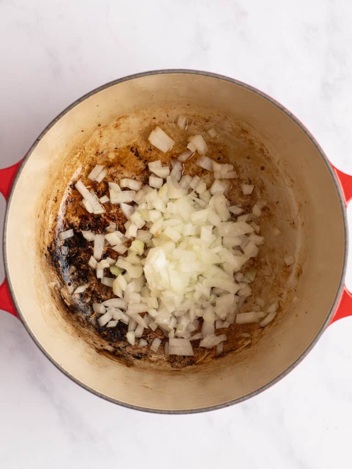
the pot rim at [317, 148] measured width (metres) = 0.23
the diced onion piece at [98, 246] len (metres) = 0.02
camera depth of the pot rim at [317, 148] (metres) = 0.44
